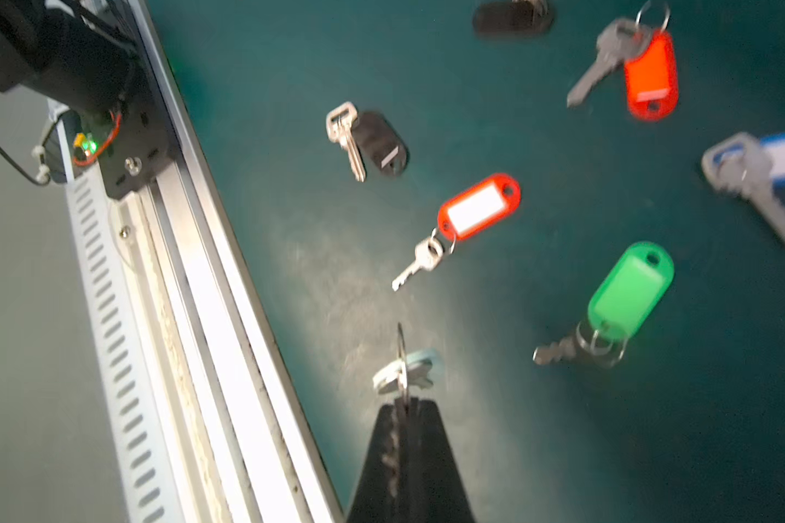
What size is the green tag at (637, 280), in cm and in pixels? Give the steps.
Real size ~ 4.9 cm
Edges: (600, 334), (661, 247)
Size in pixels = sqrt((661 - 600)**2 + (334 - 247)**2) = 106 px
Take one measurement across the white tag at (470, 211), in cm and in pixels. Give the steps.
Real size ~ 3.1 cm
Edges: (451, 222), (501, 194)
Size in pixels = sqrt((501 - 451)**2 + (222 - 194)**2) = 57 px
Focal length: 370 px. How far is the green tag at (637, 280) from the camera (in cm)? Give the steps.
Depth = focal length * real size / size in pixels = 370 * 4.9 / 106 = 17.1 cm
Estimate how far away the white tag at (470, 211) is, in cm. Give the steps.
Depth = focal length * real size / size in pixels = 370 * 3.1 / 57 = 20.1 cm
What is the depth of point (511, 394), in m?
0.185
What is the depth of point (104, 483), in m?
0.244
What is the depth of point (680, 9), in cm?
20.3
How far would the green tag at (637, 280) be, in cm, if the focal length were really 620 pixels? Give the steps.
Depth = focal length * real size / size in pixels = 620 * 4.9 / 106 = 28.7 cm
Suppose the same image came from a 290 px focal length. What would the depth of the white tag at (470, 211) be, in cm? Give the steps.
Depth = focal length * real size / size in pixels = 290 * 3.1 / 57 = 15.8 cm
